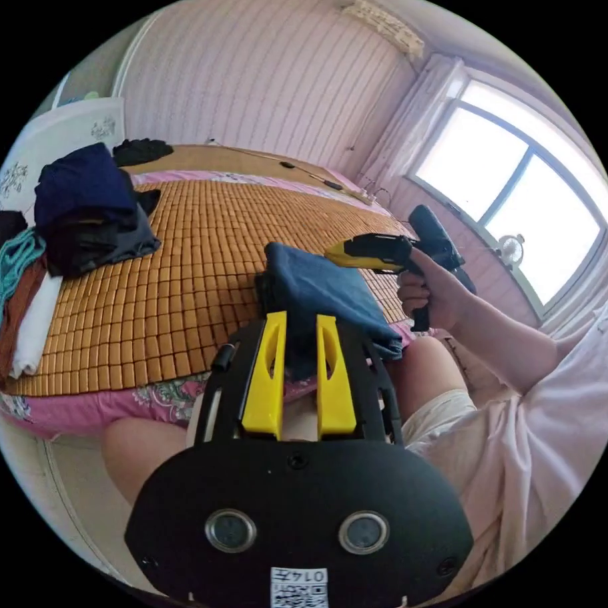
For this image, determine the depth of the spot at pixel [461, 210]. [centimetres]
~142.8 centimetres.
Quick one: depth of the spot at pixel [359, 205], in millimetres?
~1329 millimetres.
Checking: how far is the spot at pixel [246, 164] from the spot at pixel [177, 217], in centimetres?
~97.7 centimetres.
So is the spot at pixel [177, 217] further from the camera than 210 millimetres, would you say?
Yes.
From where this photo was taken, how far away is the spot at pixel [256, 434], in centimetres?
~5.8 centimetres.
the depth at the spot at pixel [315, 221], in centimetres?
~81.7 centimetres.
